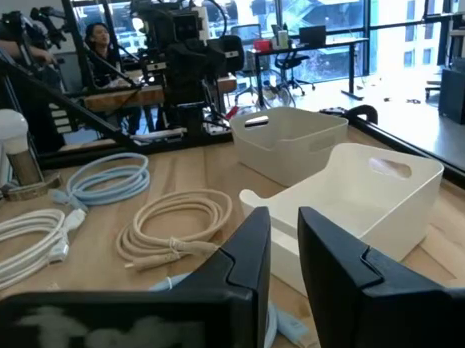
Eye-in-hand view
Question: Would the white plastic bin at (284, 147) remain out ahead of the end effector after it moves 700 mm forward? Yes or no?
Answer: No.

